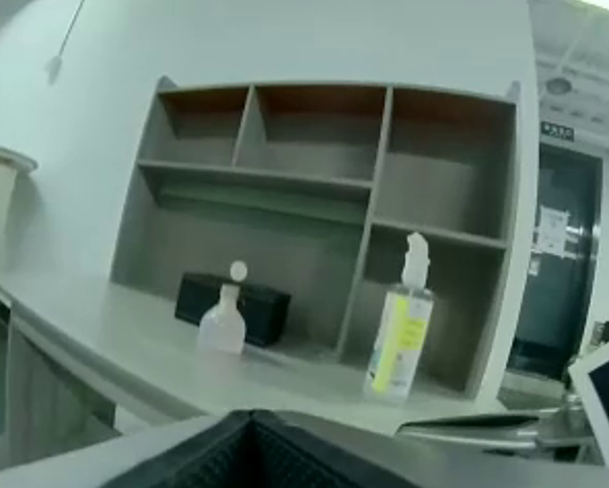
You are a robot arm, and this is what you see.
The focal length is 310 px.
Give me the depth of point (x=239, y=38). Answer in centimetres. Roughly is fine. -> roughly 85 cm
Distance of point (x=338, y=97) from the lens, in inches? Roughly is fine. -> roughly 27 in
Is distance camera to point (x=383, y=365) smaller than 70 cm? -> yes
